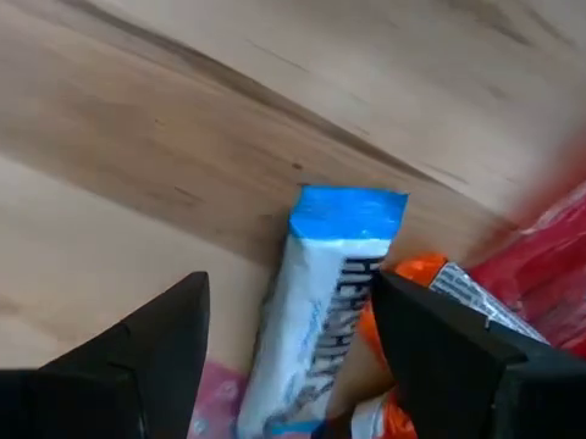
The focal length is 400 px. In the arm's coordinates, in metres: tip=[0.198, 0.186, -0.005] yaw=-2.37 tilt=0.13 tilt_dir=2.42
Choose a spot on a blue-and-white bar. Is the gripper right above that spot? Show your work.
Blue-and-white bar: pixel (320, 304)
Going straight down, the gripper lands at: (298, 286)
Gap right in the picture ≈ 0.005 m
Gap up in the picture ≈ -0.002 m
Picture right, in the arm's axes = (cos(yaw), sin(yaw)) = (cos(-2.37), sin(-2.37)) = (-0.717, -0.697)
Picture up, in the arm's axes = (-sin(yaw), cos(yaw)) = (0.697, -0.717)
Move = gap right × picture right + gap up × picture up = 0.005 × (-0.717, -0.697) + (-0.002) × (0.697, -0.717) = (-0.005, -0.002) m
Target = tip + move = (0.198, 0.186) + (-0.005, -0.002) = (0.193, 0.184) m
Length of the move = √((-0.005)² + (-0.002)²) = 0.005 m
Lined up (within 0.02 m)? 0.005 < 0.02, so yes
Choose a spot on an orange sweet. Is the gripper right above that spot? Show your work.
Orange sweet: pixel (421, 268)
Going straight down, the gripper lands at: (298, 286)
Gap right in the picture ≈ 0.035 m
Gap up in the picture ≈ 0.003 m
Picture right, in the arm's axes = (cos(yaw), sin(yaw)) = (cos(-2.37), sin(-2.37)) = (-0.717, -0.697)
Picture up, in the arm's axes = (-sin(yaw), cos(yaw)) = (0.697, -0.717)
Move = gap right × picture right + gap up × picture up = 0.035 × (-0.717, -0.697) + 0.003 × (0.697, -0.717) = (-0.023, -0.027) m
Target = tip + move = (0.198, 0.186) + (-0.023, -0.027) = (0.175, 0.159) m
Length of the move = √((-0.023)² + (-0.027)²) = 0.035 m
Lined up (within 0.02 m)? 0.035 ≥ 0.02, so no
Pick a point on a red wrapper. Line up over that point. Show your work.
Red wrapper: pixel (569, 244)
Going straight down, the gripper lands at: (298, 286)
Gap right in the picture ≈ 0.076 m
Gap up in the picture ≈ 0.010 m
Picture right, in the arm's axes = (cos(yaw), sin(yaw)) = (cos(-2.37), sin(-2.37)) = (-0.717, -0.697)
Picture up, in the arm's axes = (-sin(yaw), cos(yaw)) = (0.697, -0.717)
Move = gap right × picture right + gap up × picture up = 0.076 × (-0.717, -0.697) + 0.010 × (0.697, -0.717) = (-0.048, -0.060) m
Target = tip + move = (0.198, 0.186) + (-0.048, -0.060) = (0.150, 0.126) m
Length of the move = √((-0.048)² + (-0.060)²) = 0.077 m
Lined up to begin with (within 0.02 m)? 0.077 ≥ 0.02, so no
